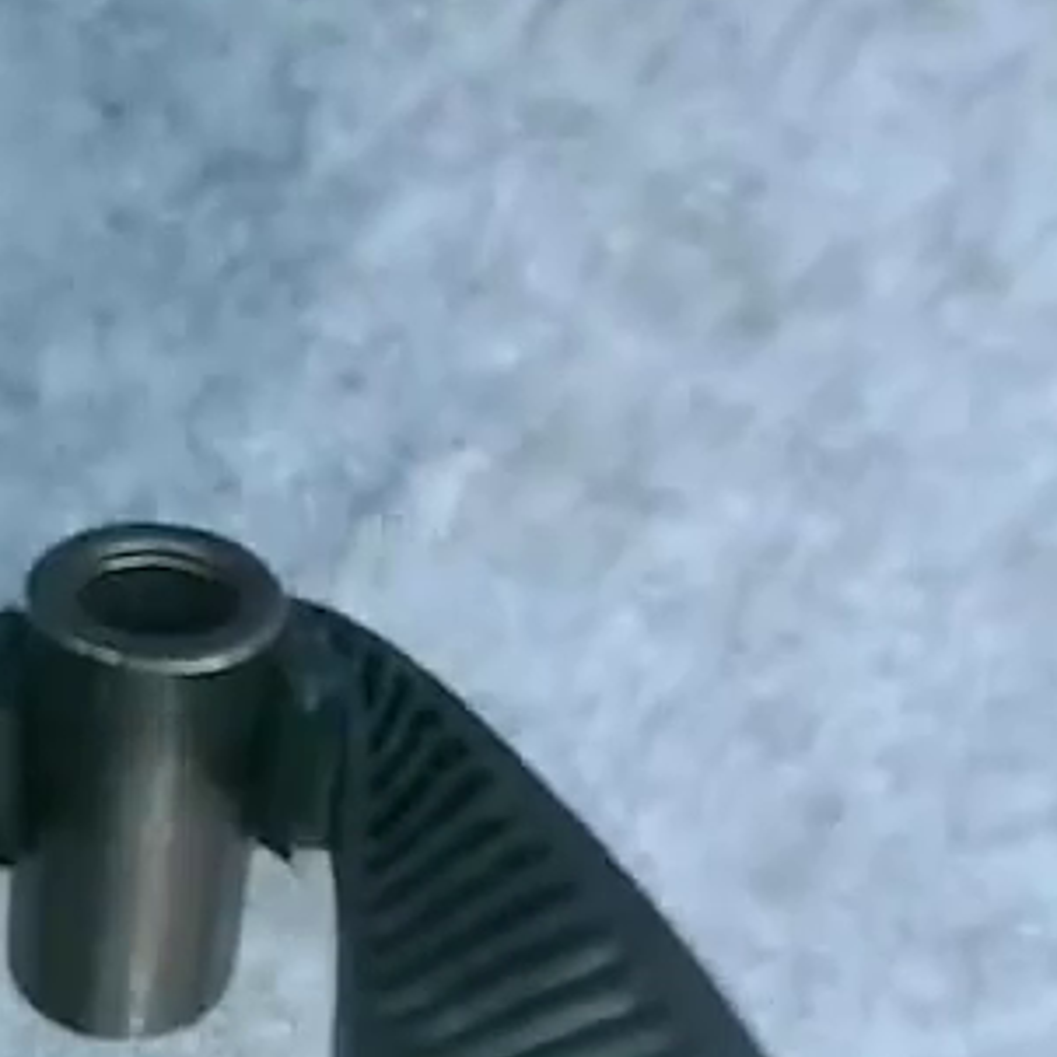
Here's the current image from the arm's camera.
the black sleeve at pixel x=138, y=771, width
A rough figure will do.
2 centimeters.
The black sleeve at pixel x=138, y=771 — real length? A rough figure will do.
4 centimeters.
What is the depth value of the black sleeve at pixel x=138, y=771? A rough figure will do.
11 centimeters.
